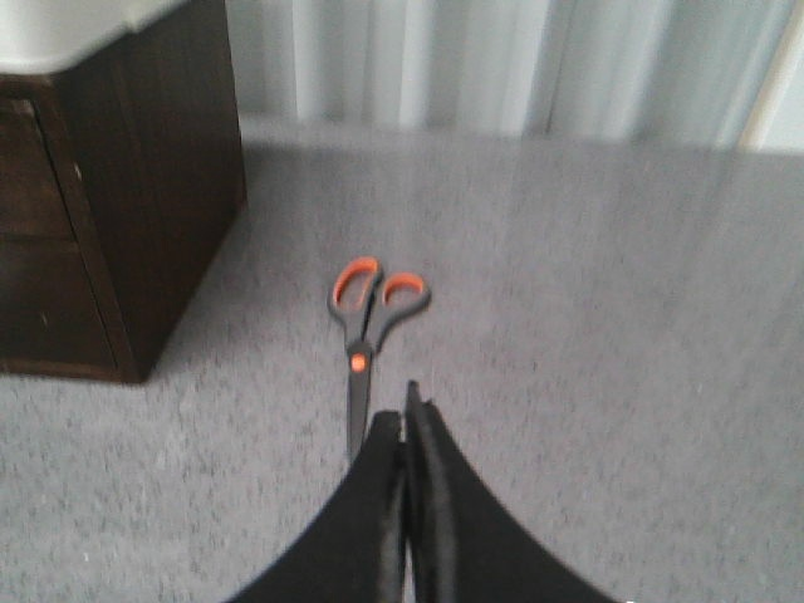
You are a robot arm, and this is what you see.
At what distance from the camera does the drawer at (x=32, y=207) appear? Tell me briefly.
Estimated at 0.315 metres.

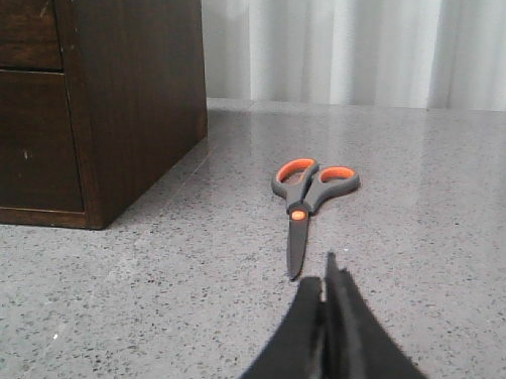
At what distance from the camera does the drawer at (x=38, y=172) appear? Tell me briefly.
Estimated at 0.345 metres.

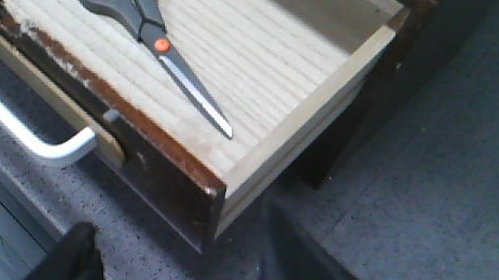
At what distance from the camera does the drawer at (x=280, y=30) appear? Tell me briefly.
Estimated at 0.367 metres.

